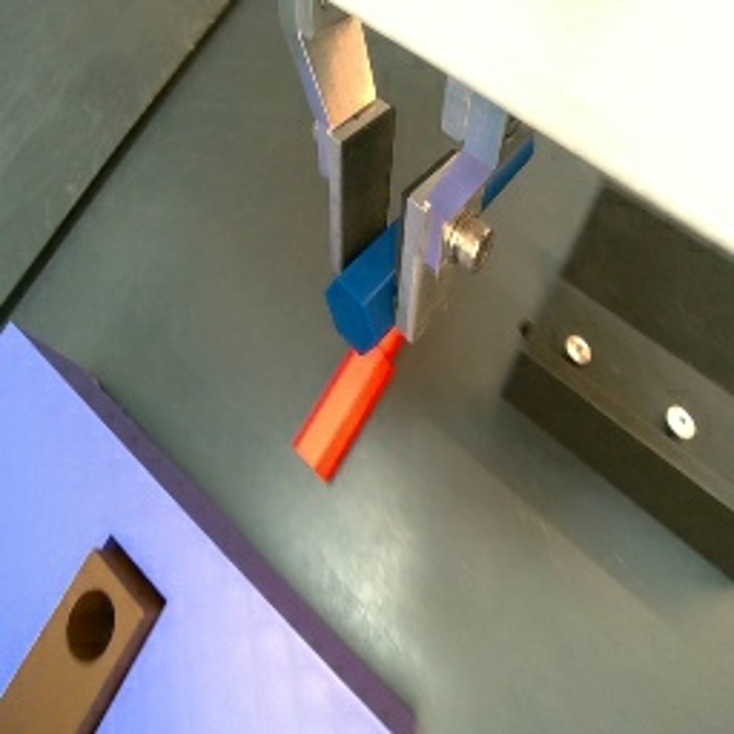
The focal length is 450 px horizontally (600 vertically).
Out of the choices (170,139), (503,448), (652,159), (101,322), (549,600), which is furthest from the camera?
(170,139)

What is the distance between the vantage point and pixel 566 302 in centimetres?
23.2

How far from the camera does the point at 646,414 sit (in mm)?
212

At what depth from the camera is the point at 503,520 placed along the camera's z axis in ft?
0.706

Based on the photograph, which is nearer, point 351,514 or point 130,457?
point 130,457

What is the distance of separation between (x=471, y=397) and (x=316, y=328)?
3.51 inches

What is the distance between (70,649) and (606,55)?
0.670ft

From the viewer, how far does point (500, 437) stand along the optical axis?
22.5 cm

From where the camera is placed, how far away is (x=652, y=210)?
0.675 feet

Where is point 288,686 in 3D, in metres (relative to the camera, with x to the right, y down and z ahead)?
(-0.025, 0.085, 0.159)

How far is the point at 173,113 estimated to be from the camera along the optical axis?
0.310 metres

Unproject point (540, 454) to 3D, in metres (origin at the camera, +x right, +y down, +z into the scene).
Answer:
(0.090, 0.031, 0.221)

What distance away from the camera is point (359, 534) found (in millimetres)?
222

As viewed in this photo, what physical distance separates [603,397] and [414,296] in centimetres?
9.6

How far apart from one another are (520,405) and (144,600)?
0.581 ft

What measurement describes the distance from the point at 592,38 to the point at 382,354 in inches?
6.48

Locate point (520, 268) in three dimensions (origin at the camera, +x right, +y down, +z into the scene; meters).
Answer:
(0.090, -0.042, 0.247)

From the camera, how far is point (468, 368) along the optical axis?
0.237 metres

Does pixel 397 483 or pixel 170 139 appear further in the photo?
pixel 170 139

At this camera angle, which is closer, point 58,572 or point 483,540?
point 58,572

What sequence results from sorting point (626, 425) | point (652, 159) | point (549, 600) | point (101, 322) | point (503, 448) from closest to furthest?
point (652, 159), point (626, 425), point (549, 600), point (503, 448), point (101, 322)

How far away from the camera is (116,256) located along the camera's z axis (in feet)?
0.933

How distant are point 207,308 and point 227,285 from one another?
1.6 centimetres
